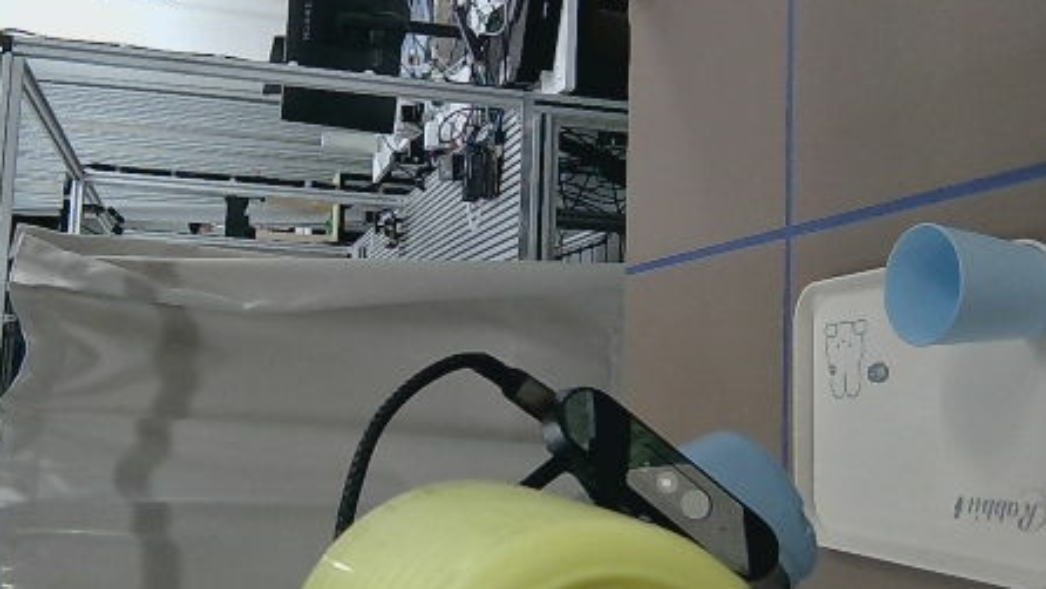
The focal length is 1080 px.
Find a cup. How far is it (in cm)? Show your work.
Position in the image: (958, 285)
Edges: (970, 233), (970, 341)
Size in the image = 341 - 233 = 108 px
True size ≈ 6.5 cm
Depth = focal length * true size / size in the image = 1080 * 6.5 / 108 = 65.0 cm
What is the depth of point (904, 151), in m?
0.839
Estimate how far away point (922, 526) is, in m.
0.786
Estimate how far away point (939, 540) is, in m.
0.767
